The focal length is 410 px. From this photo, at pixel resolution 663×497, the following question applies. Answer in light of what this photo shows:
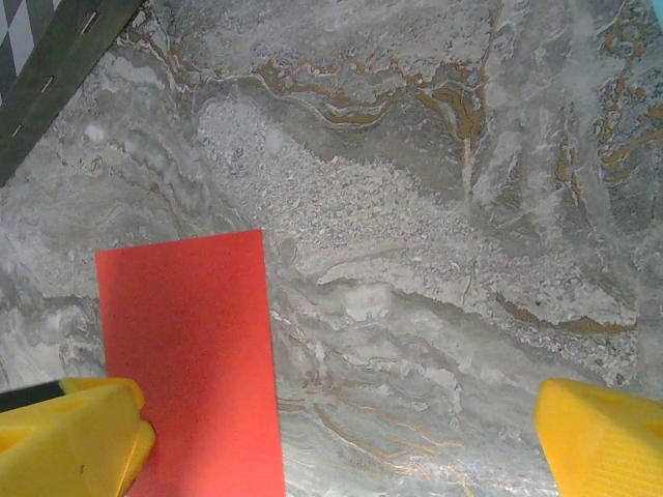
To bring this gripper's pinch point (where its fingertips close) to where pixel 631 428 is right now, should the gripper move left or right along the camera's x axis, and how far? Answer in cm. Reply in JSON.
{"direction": "right", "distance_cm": 4.9}

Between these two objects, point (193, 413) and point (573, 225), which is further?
point (193, 413)

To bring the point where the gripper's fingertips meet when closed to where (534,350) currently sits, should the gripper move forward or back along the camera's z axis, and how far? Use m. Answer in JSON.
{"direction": "forward", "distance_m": 0.043}

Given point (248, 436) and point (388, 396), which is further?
point (248, 436)

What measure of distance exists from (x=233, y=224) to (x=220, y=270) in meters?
0.03

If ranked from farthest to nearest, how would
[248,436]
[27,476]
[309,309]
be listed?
[248,436]
[309,309]
[27,476]

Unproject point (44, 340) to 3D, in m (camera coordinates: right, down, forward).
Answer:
(-0.297, 0.094, 0.412)

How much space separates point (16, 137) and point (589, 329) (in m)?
0.47

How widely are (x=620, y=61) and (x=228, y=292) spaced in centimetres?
19.9

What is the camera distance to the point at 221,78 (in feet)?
0.73

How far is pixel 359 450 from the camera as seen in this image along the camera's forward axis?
0.18m

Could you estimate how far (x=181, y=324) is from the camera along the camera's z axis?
0.850ft

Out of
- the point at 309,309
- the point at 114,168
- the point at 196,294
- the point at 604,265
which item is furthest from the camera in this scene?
the point at 114,168

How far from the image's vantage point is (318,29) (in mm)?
183

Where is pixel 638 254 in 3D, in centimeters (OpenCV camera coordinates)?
(9.0, 0.2, 11.8)

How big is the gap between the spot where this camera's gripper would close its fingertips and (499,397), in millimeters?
79

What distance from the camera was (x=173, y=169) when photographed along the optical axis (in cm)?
25.7

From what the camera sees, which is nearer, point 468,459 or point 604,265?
point 604,265

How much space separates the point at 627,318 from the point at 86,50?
36.0 centimetres

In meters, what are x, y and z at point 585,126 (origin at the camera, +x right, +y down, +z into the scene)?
(0.078, -0.038, 0.124)

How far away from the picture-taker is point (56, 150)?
1.197 ft

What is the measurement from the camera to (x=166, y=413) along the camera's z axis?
10.93 inches

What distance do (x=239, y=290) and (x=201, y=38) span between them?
0.483ft

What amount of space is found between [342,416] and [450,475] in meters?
0.05

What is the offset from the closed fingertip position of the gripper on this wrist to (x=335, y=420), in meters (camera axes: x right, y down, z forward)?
(0.000, 0.046, 0.096)

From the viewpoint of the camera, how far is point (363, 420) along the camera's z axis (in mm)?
180

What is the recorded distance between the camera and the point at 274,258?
20.7 cm
